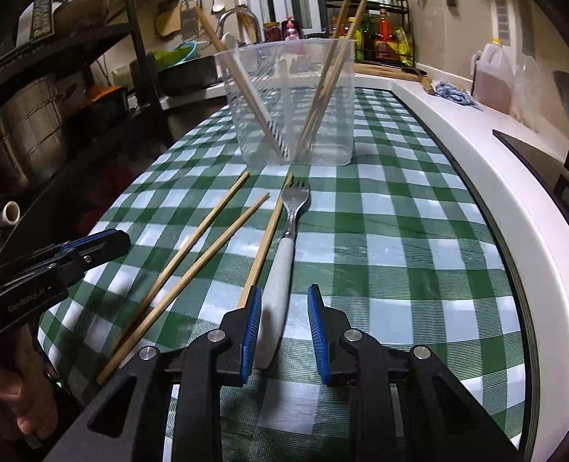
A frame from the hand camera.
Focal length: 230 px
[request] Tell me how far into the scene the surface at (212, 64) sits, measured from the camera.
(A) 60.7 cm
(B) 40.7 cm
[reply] A
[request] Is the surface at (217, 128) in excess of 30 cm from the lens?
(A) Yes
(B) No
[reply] A
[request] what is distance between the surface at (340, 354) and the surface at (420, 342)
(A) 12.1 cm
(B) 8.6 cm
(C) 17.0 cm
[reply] B
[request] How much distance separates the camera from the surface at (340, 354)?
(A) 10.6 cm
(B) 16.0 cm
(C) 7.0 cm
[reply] C
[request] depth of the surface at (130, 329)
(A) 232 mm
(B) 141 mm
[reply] B
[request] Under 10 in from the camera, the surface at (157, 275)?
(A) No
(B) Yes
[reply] B
